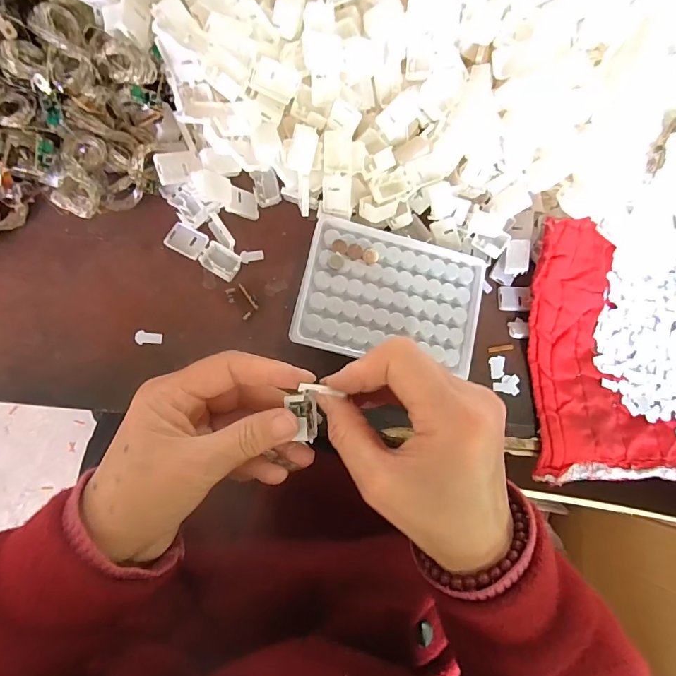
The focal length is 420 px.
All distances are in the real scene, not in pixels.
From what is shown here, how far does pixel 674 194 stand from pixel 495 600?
14.06 inches

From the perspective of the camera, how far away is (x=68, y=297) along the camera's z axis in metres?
0.287

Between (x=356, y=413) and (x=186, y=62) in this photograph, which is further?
(x=186, y=62)

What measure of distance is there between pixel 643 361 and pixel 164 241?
39.6 centimetres

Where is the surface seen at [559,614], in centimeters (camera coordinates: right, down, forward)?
(10.8, 13.5, 20.5)

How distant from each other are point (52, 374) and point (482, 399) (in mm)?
267

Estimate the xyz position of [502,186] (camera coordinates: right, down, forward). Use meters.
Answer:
(0.130, -0.119, 0.334)

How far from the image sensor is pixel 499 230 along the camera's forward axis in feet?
1.075

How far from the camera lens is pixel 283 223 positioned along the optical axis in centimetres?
32.5

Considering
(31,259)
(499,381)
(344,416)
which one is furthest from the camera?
(499,381)

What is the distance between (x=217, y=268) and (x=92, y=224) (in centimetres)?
9.2

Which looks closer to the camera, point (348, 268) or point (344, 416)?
point (344, 416)

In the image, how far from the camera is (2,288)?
280mm

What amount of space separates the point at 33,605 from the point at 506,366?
32.6 cm

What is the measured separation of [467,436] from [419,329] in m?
0.140

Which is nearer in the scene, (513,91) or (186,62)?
(186,62)

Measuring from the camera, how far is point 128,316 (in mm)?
293

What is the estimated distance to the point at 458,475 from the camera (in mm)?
177

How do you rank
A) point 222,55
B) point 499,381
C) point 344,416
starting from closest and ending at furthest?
1. point 344,416
2. point 222,55
3. point 499,381

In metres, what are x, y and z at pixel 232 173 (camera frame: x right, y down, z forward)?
(-0.074, -0.115, 0.295)

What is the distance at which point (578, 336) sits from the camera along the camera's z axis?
35.0 centimetres

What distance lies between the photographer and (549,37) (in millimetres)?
293

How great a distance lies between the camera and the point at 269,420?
0.721ft
